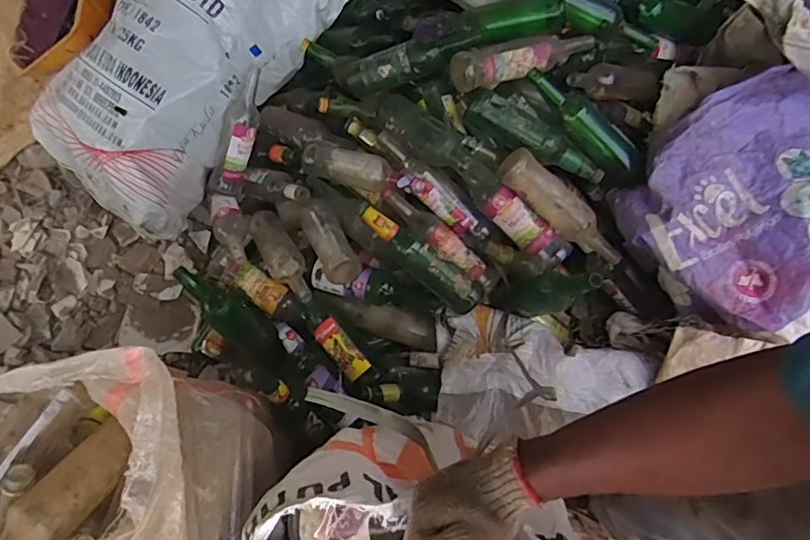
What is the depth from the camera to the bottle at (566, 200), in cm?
99.2
